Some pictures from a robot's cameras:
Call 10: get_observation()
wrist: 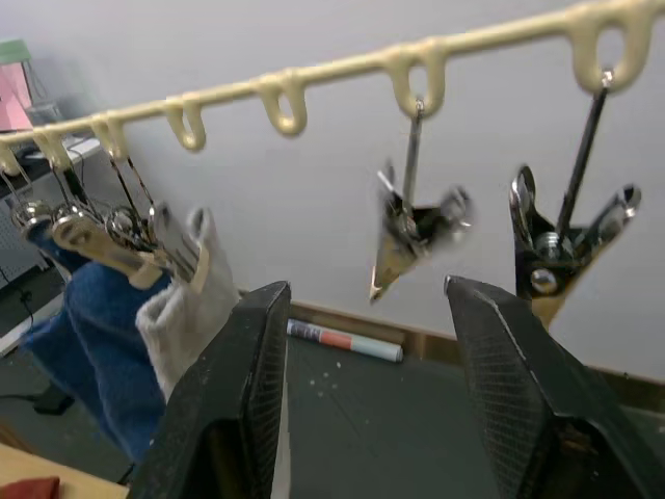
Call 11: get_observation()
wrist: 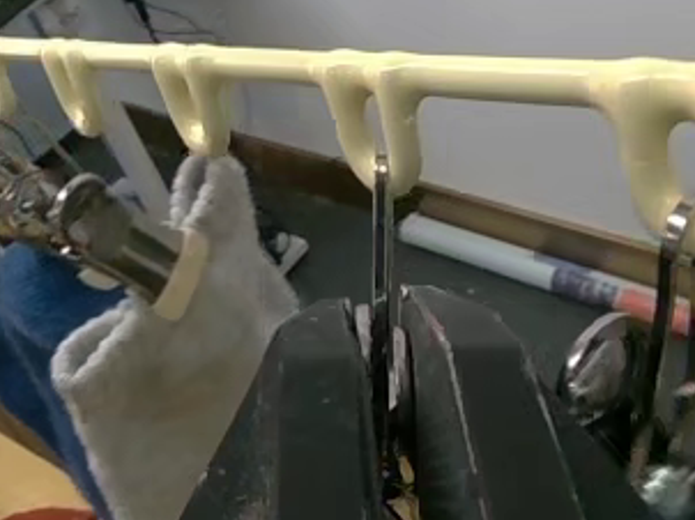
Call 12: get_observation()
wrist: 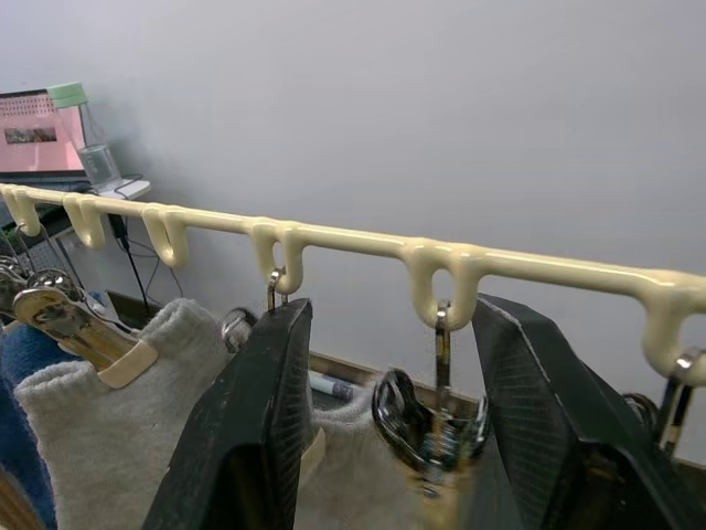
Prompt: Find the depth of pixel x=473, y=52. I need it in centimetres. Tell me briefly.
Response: Looks like 66.1 centimetres.

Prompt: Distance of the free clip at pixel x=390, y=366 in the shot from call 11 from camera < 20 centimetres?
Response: yes

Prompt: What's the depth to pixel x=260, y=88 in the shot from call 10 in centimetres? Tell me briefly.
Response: Approximately 13.1 centimetres.

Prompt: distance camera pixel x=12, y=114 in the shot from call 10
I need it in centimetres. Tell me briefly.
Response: Its depth is about 103.3 centimetres.

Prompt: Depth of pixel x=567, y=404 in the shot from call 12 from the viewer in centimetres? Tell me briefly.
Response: 6.3 centimetres, roughly.

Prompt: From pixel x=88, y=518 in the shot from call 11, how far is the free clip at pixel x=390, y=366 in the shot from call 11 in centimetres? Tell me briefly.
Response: Close to 32.1 centimetres.

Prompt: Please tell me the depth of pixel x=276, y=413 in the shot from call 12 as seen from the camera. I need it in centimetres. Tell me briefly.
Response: Approximately 6.6 centimetres.

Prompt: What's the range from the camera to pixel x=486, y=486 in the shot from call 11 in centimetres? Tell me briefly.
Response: It's roughly 6.7 centimetres from the lens.

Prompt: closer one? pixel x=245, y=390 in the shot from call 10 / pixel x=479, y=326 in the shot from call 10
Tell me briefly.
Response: Pixel x=245, y=390 in the shot from call 10 is in front.

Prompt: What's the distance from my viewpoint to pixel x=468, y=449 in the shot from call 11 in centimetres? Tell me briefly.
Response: Its depth is about 7.0 centimetres.

